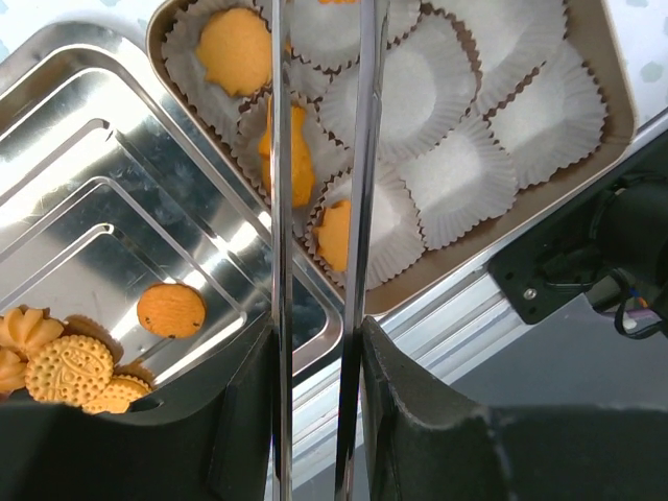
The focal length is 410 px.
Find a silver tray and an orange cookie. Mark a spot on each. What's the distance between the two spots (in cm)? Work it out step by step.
Silver tray: pixel (121, 203), depth ≈ 24.3 cm
Orange cookie: pixel (170, 308), depth ≈ 26.8 cm
Offset in the image plane ≈ 6.9 cm
Depth offset = 26.8 - 24.3 = 2.5 cm
Distance = √(offset in the image plane² + depth offset²) = √(6.9² + 2.5²) = 7.3 cm
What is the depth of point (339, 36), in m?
0.212
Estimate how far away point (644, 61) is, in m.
0.254
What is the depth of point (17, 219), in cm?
23.8
